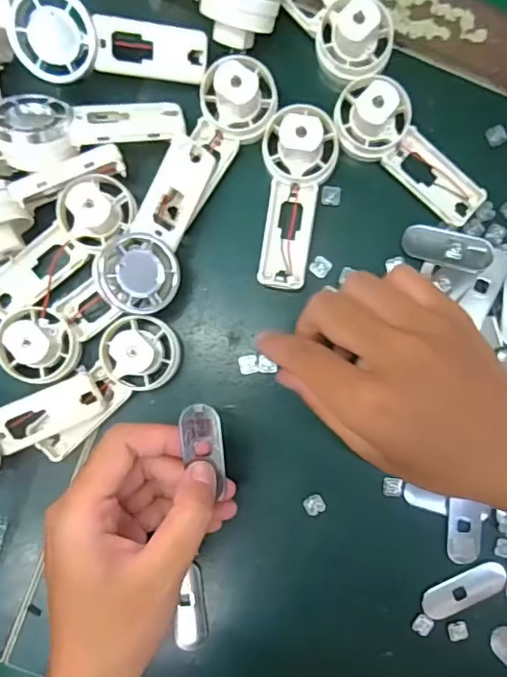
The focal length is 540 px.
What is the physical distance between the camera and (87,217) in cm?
28.6

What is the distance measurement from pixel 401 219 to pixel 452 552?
0.190 meters

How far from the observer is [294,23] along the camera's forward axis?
12.21 inches

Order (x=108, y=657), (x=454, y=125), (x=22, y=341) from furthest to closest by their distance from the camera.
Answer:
(x=454, y=125), (x=22, y=341), (x=108, y=657)

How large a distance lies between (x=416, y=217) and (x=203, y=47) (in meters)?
0.143

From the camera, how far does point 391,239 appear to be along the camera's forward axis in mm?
307

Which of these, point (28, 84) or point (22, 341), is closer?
point (22, 341)

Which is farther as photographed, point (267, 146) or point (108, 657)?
point (267, 146)

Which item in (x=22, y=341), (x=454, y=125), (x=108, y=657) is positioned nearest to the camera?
(x=108, y=657)

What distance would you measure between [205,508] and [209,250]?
146 millimetres

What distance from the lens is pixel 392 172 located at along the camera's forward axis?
30.2 centimetres

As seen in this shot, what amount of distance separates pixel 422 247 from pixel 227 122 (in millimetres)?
123

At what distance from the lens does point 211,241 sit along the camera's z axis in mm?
313

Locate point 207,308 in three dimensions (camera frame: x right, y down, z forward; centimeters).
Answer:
(-2.5, -1.6, 31.0)

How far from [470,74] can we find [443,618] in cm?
30.7

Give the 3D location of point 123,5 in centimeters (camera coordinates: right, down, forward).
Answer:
(-6.9, -17.7, 32.0)

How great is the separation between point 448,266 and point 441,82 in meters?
0.102

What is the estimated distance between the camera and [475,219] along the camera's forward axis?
30.3 cm

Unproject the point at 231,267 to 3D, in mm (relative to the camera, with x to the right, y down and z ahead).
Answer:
(-11, -39, 311)

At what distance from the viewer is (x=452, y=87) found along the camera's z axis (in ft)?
1.019

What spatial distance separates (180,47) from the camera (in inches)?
11.85

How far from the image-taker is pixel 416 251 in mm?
302

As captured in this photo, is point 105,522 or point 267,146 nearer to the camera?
point 105,522
